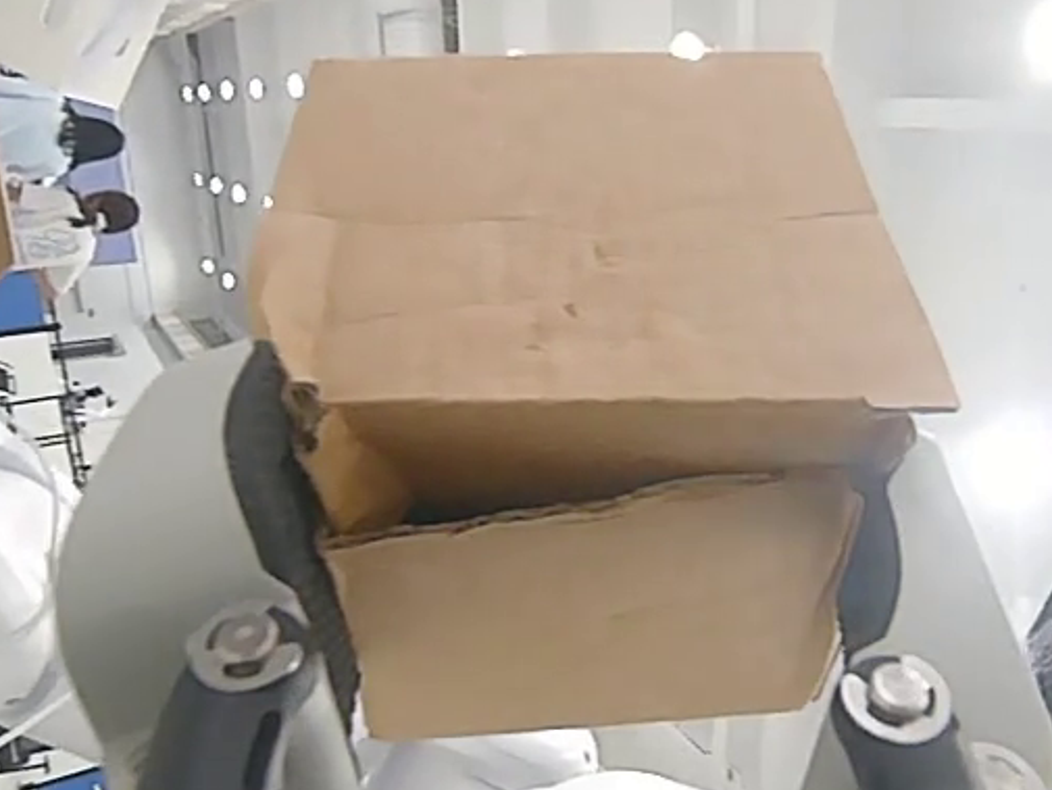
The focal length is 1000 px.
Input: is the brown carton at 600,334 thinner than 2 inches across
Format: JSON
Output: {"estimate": false}
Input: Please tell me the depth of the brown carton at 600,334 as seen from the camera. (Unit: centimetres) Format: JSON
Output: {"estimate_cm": 11.3}
